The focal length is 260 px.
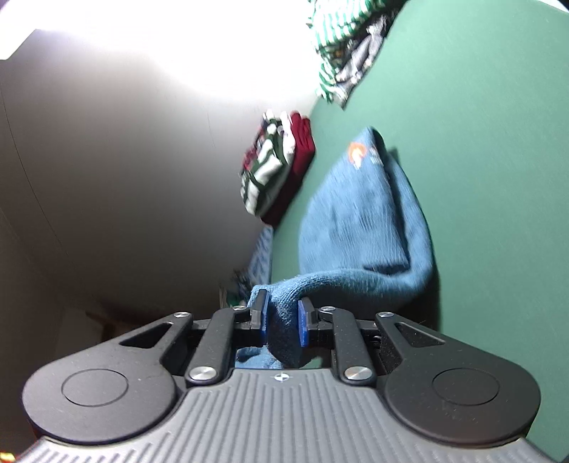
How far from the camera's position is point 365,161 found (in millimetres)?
267

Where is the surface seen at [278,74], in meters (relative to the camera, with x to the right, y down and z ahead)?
(-0.008, -0.419, 0.627)

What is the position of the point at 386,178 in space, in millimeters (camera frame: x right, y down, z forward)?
(104, -52, 248)

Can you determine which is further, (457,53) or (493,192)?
(457,53)

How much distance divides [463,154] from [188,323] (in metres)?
0.245

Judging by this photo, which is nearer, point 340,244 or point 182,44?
point 340,244

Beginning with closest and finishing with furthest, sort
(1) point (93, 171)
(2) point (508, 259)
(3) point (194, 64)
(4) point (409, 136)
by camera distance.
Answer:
(2) point (508, 259) < (4) point (409, 136) < (3) point (194, 64) < (1) point (93, 171)

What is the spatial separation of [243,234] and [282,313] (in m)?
1.034

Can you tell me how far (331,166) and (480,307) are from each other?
39.2 cm

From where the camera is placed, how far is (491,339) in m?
0.130

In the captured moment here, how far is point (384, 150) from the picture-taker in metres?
0.286

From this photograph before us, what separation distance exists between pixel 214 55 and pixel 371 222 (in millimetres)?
623

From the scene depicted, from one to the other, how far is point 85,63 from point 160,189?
573 mm

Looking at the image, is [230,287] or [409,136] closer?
[409,136]

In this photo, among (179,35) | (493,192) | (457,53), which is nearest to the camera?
(493,192)

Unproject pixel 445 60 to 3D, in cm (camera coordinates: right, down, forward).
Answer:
(18.5, -19.2, 21.0)

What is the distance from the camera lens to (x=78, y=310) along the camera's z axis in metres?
2.267

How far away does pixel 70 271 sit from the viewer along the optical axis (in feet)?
5.042

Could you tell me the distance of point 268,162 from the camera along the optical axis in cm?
60.4

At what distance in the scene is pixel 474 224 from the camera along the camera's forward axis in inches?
6.73

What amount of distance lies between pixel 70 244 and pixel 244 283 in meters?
1.166

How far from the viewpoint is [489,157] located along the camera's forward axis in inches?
6.36

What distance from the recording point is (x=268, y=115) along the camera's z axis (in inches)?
25.85
